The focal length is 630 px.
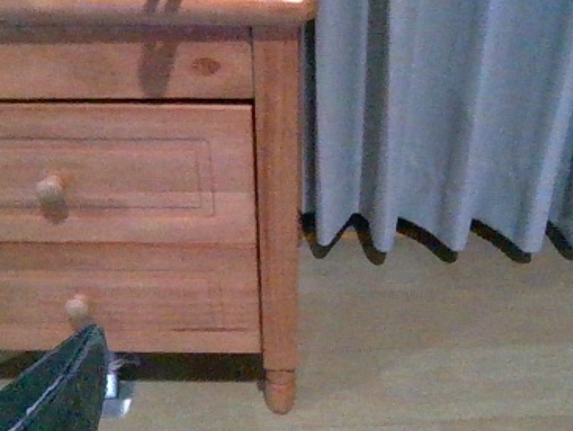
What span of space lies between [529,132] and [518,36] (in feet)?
0.42

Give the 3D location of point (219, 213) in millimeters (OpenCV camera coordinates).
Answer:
(-64, -2, 606)

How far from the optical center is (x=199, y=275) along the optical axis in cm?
64.1

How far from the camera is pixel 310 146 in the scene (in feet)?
2.92

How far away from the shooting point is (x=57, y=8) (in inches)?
19.81

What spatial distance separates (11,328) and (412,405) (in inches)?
19.26

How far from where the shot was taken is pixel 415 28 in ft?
2.64

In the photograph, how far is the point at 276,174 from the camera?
586mm

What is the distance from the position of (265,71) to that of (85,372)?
0.46 meters

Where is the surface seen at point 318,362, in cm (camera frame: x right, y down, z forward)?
(4.5, 20.4, 86.6)

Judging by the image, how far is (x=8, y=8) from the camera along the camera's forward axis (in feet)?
1.65

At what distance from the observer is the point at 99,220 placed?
61.1 centimetres

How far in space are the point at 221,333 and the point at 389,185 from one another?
0.34m

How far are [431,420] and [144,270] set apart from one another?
1.326 ft

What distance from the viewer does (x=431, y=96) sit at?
0.86 m

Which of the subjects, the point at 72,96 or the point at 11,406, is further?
the point at 72,96

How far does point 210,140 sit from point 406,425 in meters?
0.44

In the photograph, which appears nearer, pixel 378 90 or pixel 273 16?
pixel 273 16

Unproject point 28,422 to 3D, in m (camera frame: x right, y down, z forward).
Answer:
(-0.032, 0.026, 0.079)

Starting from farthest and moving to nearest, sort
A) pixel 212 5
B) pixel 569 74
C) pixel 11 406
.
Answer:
pixel 569 74
pixel 212 5
pixel 11 406

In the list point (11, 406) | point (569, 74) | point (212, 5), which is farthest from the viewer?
point (569, 74)

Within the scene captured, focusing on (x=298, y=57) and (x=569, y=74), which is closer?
(x=298, y=57)

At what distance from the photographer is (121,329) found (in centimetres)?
68.0
